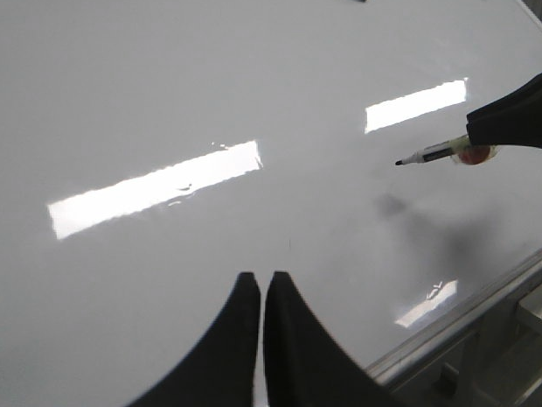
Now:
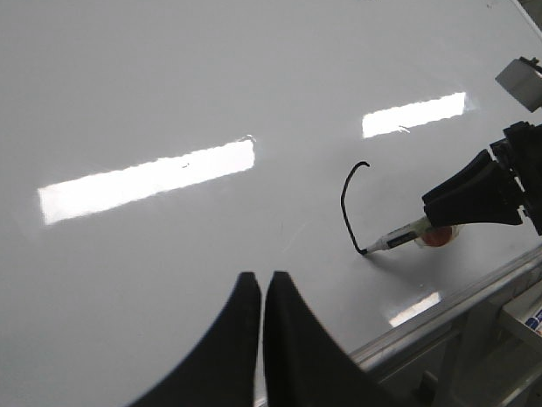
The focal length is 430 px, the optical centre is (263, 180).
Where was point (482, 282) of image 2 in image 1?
[494, 283]
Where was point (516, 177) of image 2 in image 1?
moved
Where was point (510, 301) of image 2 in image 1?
[526, 295]
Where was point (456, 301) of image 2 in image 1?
[472, 305]
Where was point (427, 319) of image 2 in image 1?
[439, 327]
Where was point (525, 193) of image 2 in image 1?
moved
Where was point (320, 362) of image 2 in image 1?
on the gripper
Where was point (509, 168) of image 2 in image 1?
moved
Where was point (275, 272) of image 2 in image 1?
on the gripper
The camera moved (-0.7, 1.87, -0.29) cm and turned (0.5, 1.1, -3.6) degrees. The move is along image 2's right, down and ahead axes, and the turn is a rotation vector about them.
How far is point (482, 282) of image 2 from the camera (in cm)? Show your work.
Match in image 1: (494, 283)
Lens distortion: small
Corrected for the turn = (494, 283) rotated by (-0.5, -1.1, 3.6) degrees = (477, 300)
Parallax in y = 300 - 282 = 18 px
Pixels from centre = 300 - 180 = 120 px
Depth = (focal length * move down - pixels from centre * move ahead) / parallax = (430 * 1.87 - 120 * (-0.29)) / 18 = (804.1 - (-34.8)) / 18 = 838.9 / 18 = 46.6 cm
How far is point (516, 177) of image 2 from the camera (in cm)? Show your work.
Match in image 1: it moved, so can't triangulate
Depth by eye ≈ 35.8 cm
